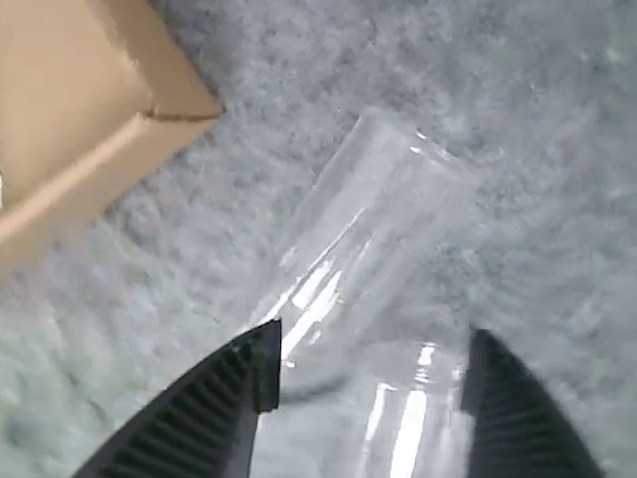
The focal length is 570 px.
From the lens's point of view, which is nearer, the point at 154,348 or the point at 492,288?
the point at 492,288

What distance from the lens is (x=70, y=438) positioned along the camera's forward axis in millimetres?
264

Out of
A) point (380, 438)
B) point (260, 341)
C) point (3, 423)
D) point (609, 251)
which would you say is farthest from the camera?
point (3, 423)

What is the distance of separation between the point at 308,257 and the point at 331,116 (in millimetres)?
53

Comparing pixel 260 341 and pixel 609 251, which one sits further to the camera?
pixel 609 251

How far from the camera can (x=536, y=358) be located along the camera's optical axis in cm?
19.8

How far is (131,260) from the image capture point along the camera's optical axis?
0.772ft

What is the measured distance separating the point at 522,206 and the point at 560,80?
41 millimetres

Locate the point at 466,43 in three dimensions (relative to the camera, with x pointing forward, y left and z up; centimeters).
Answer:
(18.3, -4.7, 6.3)

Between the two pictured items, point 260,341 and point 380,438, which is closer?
point 260,341

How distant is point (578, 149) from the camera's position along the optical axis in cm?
18.0

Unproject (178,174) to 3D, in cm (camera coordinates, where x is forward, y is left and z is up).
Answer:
(22.2, 5.4, 2.5)

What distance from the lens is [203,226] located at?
0.224m

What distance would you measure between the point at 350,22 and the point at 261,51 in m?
0.033

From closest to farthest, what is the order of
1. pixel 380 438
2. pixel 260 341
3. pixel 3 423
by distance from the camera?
1. pixel 260 341
2. pixel 380 438
3. pixel 3 423

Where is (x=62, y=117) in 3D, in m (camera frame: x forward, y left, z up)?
(0.232, 0.101, 0.048)

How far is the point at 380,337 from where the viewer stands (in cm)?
21.3

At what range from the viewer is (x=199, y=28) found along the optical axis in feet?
0.678

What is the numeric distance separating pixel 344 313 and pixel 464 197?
62 millimetres

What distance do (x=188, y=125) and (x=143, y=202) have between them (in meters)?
0.055

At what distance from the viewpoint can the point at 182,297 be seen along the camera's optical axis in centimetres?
23.3

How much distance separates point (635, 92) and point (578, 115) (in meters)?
0.017

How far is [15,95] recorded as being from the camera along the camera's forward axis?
0.768 ft
